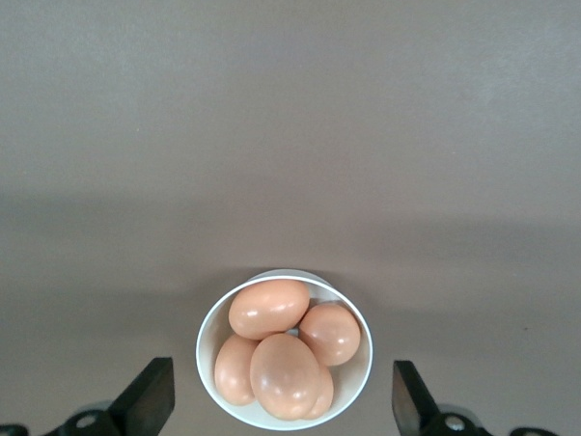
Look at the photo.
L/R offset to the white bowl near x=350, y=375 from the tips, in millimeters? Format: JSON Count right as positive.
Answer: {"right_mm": 40}
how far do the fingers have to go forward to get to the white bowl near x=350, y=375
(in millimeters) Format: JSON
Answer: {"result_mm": 96}
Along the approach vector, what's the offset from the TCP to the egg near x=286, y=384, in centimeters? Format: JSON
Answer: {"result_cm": 5.4}
